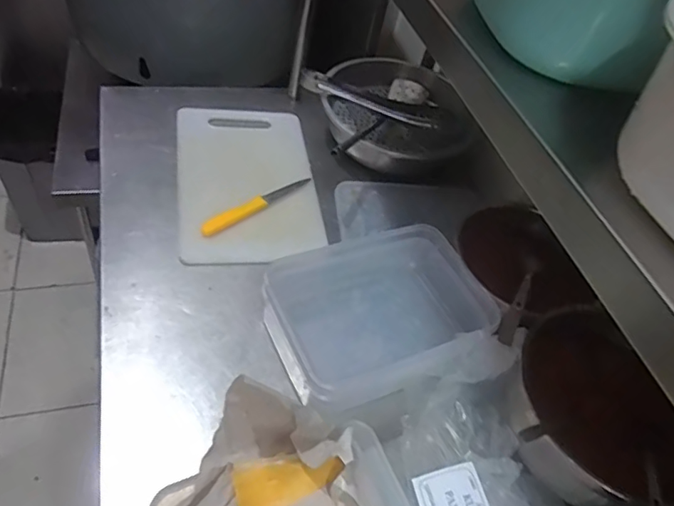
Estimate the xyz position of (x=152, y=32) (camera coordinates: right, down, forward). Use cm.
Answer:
(-35.2, -42.1, 104.0)

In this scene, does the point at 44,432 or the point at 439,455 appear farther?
the point at 44,432

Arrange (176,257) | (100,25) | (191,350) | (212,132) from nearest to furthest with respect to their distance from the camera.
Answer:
1. (191,350)
2. (176,257)
3. (212,132)
4. (100,25)

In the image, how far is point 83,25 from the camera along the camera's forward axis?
3.401 ft

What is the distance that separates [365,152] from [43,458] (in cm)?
104.6

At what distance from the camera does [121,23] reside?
3.338ft

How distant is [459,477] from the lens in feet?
1.757

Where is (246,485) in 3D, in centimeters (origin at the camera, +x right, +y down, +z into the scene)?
(-8.6, 22.2, 51.9)

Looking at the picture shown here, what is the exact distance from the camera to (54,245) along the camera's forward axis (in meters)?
1.628

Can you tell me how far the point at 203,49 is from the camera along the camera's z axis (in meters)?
1.097

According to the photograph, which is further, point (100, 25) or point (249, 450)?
point (100, 25)

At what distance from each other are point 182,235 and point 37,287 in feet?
3.584

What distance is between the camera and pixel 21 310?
1548mm

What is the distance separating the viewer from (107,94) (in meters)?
0.876

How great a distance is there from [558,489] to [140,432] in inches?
16.86

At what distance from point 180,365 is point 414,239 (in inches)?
12.56

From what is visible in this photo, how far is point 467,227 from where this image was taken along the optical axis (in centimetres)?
71.1

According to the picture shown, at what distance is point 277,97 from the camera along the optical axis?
0.959 meters

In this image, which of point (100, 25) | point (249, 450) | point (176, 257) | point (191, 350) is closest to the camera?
point (249, 450)

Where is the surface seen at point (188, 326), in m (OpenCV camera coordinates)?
(-0.175, 0.086, 0.640)

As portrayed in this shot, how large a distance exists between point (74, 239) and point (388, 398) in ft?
4.457

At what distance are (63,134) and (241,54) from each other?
41.4cm

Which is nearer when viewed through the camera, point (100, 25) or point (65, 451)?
point (100, 25)
